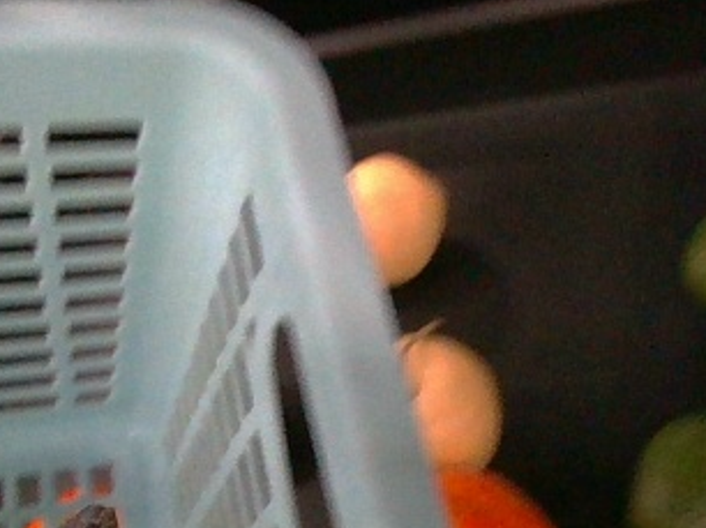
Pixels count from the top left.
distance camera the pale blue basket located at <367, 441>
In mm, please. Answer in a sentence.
In this image, the depth of the pale blue basket located at <367, 441> is roughly 182 mm.

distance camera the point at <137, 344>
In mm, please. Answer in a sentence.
In this image, the depth of the point at <137, 344> is roughly 329 mm.

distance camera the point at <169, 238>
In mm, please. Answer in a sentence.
In this image, the depth of the point at <169, 238> is roughly 283 mm.

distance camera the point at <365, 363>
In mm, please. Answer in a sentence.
In this image, the depth of the point at <365, 363> is roughly 192 mm.

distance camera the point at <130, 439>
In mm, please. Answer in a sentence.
In this image, the depth of the point at <130, 439> is roughly 367 mm.

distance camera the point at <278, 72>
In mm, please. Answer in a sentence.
In this image, the depth of the point at <278, 72> is roughly 229 mm.

